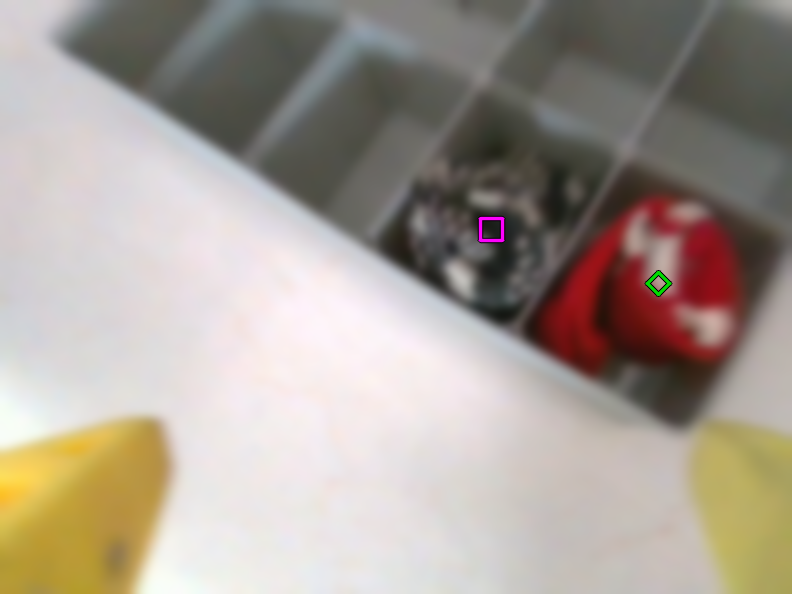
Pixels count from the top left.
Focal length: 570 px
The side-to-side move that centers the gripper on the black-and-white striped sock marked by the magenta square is 2.1 centimeters to the right.
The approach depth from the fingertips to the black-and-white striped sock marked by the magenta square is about 10.9 centimeters.
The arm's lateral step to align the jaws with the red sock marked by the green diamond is 7.0 centimeters to the right.
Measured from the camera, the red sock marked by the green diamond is 17.3 centimeters away.
